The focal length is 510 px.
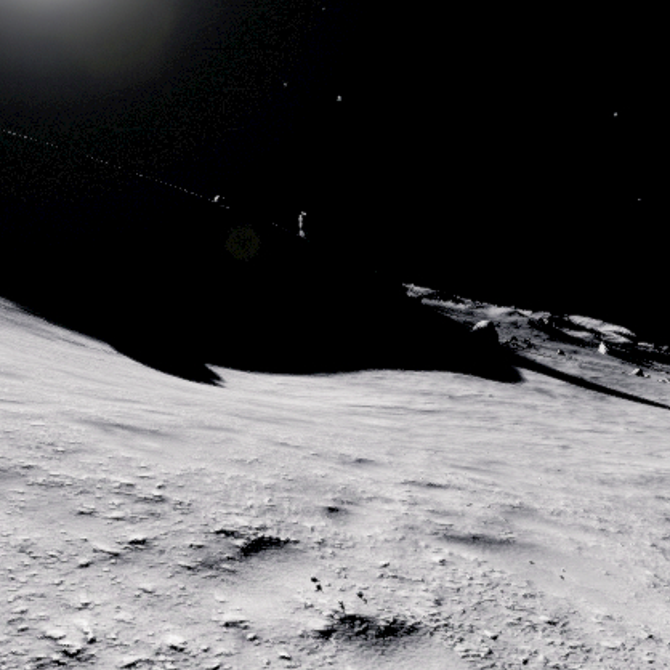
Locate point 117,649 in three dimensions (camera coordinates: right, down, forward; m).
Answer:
(-0.93, 1.35, 2.12)

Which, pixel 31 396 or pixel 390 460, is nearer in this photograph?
pixel 31 396

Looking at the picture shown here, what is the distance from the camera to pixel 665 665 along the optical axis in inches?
129

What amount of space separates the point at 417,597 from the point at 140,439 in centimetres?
351

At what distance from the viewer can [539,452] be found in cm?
1389

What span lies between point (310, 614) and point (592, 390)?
6155cm

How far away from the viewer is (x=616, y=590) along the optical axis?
4.38m

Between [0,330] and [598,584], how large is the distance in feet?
67.5

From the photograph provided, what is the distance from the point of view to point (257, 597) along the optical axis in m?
2.87

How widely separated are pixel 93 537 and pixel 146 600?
28.6 inches

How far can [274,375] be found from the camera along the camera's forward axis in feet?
104

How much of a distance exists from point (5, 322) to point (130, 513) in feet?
72.5

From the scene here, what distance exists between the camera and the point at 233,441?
6646 mm

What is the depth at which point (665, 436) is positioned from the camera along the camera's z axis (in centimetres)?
2587

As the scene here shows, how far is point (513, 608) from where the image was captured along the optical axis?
3.55 m

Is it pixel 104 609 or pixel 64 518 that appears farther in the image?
pixel 64 518

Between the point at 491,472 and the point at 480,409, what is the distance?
1915 centimetres

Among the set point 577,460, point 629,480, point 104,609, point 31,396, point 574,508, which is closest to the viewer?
point 104,609

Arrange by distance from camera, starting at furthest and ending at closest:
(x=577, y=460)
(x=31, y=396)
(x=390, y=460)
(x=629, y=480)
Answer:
(x=577, y=460), (x=629, y=480), (x=390, y=460), (x=31, y=396)

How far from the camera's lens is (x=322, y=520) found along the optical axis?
4478 mm

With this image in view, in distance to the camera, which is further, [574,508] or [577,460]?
[577,460]

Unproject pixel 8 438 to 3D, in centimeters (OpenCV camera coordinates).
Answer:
(-297, 96, 443)

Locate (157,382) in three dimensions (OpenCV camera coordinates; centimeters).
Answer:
(-553, 152, 1548)
